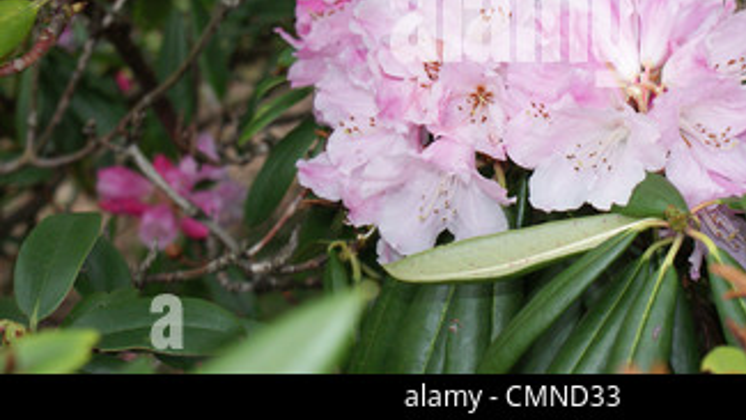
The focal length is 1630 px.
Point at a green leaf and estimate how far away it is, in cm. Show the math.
Pixel: (513, 251)
Opposite edges: (391, 274), (653, 221)
Span in the image = sqrt((653 - 391)**2 + (274 - 221)**2) = 267 px
Physical span ~ 8.0 cm
Depth = focal length * physical span / span in the image = 1630 * 8.0 / 267 = 48.8 cm
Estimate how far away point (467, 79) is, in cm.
52.9
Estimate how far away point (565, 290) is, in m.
0.491
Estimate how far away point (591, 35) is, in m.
0.512
